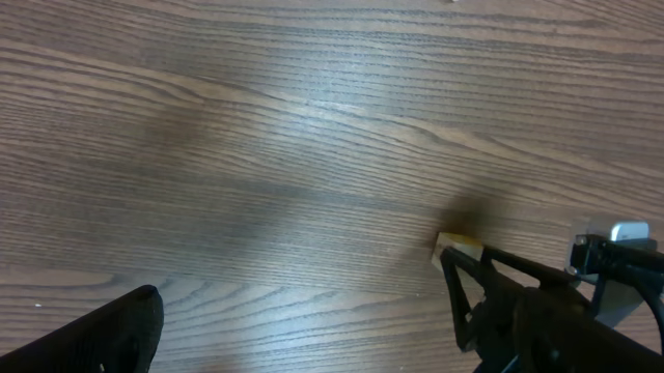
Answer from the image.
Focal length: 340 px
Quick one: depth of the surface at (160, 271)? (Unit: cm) 27.2 centimeters
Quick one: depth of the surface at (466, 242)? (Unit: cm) 30.6 centimeters
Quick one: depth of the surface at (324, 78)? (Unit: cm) 26.6 centimeters
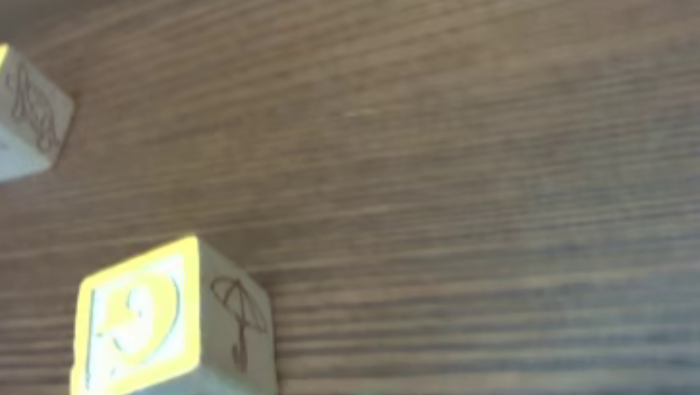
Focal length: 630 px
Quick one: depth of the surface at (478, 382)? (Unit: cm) 12.4 centimeters
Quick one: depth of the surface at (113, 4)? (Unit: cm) 26.6 centimeters
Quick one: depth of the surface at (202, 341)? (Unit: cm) 11.9 centimeters
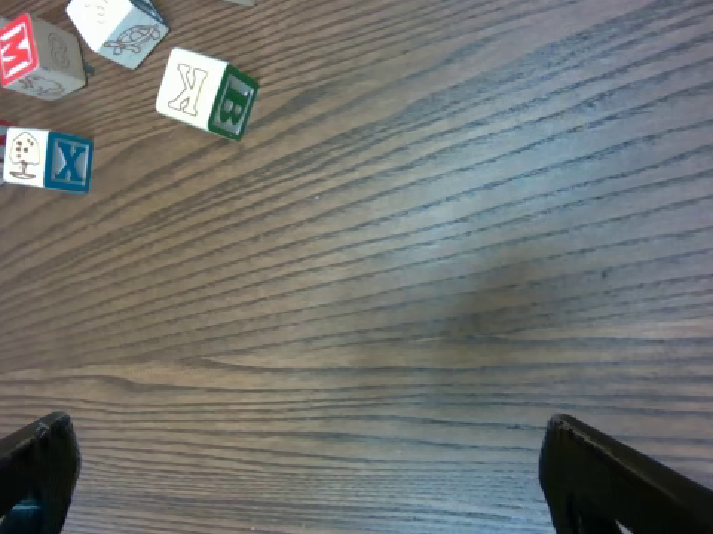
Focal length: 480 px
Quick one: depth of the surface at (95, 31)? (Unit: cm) 21.7 centimeters
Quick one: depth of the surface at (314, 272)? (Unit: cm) 22.2 centimeters
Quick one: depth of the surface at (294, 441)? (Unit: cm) 22.8 centimeters
